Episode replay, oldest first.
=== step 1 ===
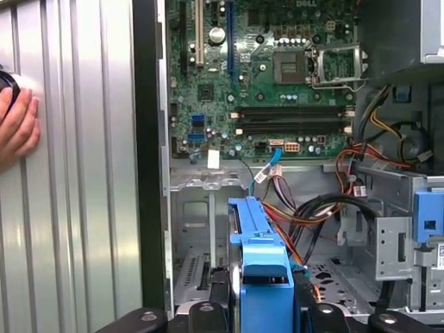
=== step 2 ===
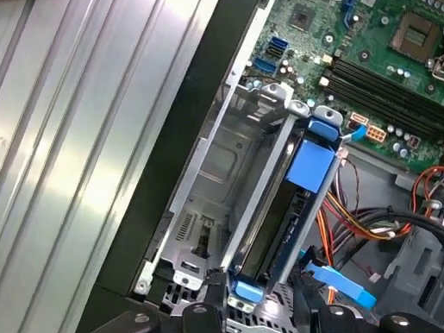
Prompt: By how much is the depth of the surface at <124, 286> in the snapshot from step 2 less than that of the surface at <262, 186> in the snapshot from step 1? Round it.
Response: 27 cm

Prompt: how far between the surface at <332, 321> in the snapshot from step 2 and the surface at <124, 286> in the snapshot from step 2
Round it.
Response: About 13 cm

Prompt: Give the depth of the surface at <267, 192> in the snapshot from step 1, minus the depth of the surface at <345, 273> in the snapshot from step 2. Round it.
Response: 10 cm

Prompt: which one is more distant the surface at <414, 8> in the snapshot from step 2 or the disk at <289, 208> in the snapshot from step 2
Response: The surface at <414, 8> in the snapshot from step 2

